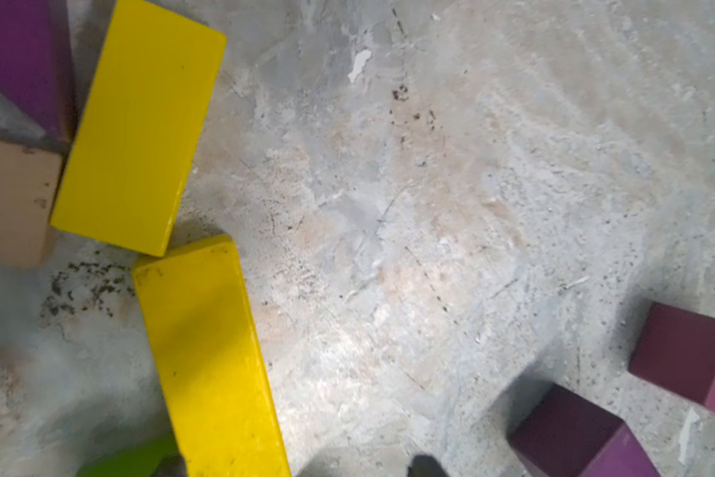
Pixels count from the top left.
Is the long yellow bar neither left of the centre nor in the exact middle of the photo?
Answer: No.
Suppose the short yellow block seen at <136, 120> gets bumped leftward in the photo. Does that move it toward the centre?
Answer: No.
